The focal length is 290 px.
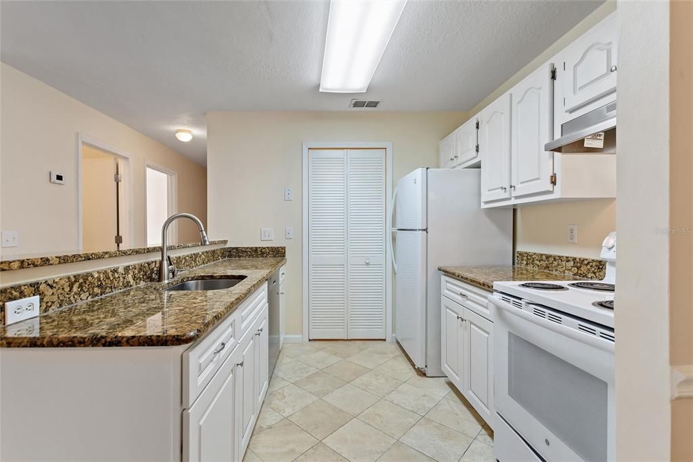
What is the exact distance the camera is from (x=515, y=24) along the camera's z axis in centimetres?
170

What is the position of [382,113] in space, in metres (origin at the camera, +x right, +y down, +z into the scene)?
(0.37, -1.21, 3.00)

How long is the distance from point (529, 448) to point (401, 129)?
2.66 m

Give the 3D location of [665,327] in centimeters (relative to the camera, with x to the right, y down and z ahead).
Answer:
(44, 13, 40)

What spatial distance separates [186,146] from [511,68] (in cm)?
427

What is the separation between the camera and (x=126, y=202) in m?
3.64

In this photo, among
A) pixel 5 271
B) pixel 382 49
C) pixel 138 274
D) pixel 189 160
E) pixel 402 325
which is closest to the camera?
pixel 5 271

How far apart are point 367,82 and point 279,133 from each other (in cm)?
113

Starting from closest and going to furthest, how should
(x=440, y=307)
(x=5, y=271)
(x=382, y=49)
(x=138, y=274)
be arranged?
(x=5, y=271) → (x=138, y=274) → (x=382, y=49) → (x=440, y=307)

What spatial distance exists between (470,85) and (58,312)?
9.51 feet

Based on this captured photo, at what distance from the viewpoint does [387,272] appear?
2.99 m

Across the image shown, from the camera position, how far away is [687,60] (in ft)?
1.27

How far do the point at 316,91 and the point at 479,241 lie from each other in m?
1.85

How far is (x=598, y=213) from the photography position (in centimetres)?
160

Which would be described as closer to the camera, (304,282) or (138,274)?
(138,274)

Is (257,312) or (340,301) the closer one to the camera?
(257,312)

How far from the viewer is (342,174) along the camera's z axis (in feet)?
9.77

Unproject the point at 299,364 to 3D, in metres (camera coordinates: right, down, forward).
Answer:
(-0.40, 1.13, 2.48)

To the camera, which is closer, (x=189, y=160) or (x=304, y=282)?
(x=304, y=282)

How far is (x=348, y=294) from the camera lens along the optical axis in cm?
299

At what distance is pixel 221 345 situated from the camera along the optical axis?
106cm

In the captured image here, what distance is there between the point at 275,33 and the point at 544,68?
5.10 ft

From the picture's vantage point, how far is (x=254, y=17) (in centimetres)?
166
